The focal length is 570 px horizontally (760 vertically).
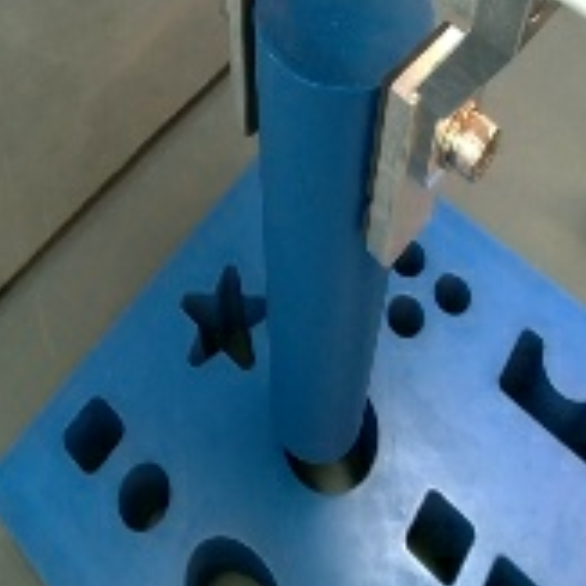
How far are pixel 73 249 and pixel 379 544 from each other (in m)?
0.233

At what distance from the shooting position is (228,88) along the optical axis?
1.355 feet

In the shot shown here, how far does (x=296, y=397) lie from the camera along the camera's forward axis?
0.200 m

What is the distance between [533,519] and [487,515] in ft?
0.064

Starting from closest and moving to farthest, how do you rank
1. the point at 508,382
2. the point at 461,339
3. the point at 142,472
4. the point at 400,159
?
the point at 400,159 → the point at 142,472 → the point at 461,339 → the point at 508,382

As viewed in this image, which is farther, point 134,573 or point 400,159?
point 134,573

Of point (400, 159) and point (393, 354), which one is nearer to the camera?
point (400, 159)

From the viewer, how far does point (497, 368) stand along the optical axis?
0.870 feet

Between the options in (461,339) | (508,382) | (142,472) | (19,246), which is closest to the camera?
(142,472)

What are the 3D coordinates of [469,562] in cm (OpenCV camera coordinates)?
(7.1, 8.2, 23.0)

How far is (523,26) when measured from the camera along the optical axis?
0.321 feet

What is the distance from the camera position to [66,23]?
34.3 cm

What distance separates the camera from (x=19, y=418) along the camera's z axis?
30.9cm

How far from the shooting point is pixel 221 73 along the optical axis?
1.373 feet

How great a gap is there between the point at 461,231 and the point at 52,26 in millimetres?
259

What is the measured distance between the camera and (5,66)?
12.77 inches

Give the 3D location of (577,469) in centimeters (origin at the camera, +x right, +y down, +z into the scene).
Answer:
(12.4, 5.7, 24.5)

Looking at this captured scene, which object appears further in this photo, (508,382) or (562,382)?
(508,382)

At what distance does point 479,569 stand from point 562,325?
4.02 inches

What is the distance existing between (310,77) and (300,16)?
1.6 cm

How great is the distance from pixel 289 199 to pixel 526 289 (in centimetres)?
18.6

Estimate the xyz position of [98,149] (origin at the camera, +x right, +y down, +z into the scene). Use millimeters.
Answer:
(-126, -70, 363)

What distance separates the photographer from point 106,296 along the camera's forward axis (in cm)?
34.0
